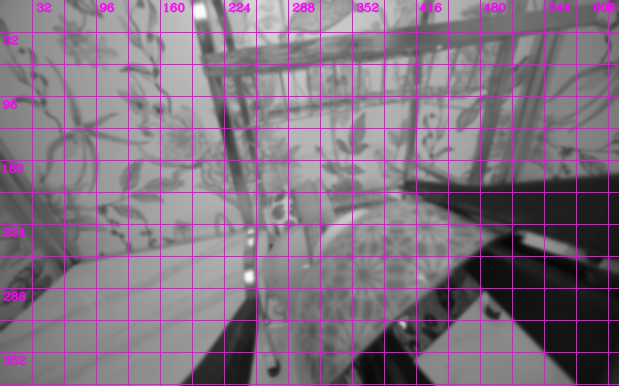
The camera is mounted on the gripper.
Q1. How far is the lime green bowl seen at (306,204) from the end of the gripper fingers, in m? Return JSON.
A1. {"result_m": 0.26}

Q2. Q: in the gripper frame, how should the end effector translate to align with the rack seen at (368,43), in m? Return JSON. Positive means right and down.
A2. {"right_m": 0.04, "down_m": -0.10}

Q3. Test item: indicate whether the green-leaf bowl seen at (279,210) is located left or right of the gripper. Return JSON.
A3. {"result": "left"}

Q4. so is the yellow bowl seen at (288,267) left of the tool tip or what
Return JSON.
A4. {"result": true}

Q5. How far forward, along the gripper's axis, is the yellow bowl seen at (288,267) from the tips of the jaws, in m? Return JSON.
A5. {"result_m": 0.12}

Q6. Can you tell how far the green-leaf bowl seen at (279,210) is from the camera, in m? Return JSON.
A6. {"result_m": 0.35}

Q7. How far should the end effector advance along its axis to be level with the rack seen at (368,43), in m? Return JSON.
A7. {"result_m": 0.11}

